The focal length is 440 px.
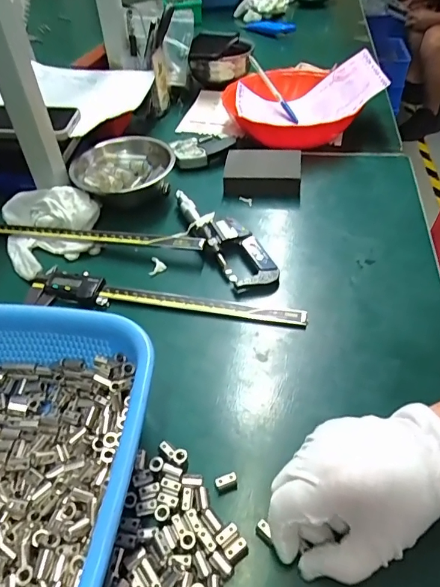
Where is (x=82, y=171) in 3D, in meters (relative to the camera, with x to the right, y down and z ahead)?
(-0.173, -0.154, 0.556)

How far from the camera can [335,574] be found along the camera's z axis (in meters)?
0.255

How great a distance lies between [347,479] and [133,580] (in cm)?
14.5

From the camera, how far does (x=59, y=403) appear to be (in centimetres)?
35.3

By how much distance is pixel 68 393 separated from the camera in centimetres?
35.5

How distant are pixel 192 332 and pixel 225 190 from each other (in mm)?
230

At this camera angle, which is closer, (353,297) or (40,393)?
(40,393)

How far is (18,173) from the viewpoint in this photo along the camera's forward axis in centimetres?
57.0

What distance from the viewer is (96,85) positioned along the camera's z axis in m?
0.693

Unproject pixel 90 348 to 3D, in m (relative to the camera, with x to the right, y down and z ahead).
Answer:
(-0.103, 0.044, 0.351)

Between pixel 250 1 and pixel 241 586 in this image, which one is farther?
pixel 250 1

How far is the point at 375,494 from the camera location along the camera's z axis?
0.240m

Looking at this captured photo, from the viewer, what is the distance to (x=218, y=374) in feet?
1.223

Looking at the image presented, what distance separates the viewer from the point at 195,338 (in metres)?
0.401

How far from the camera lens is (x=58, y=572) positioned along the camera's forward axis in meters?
0.253

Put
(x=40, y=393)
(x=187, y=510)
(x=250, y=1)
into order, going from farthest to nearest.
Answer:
(x=250, y=1)
(x=40, y=393)
(x=187, y=510)

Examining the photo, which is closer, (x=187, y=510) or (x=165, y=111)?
(x=187, y=510)

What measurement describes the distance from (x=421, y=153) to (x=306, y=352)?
2.300m

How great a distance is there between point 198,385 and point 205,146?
1.274 feet

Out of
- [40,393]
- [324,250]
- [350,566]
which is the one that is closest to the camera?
[350,566]

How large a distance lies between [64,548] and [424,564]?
0.218 meters

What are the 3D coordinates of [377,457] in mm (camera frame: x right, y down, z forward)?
(92, 95, 258)

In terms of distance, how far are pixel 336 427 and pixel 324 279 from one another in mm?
193
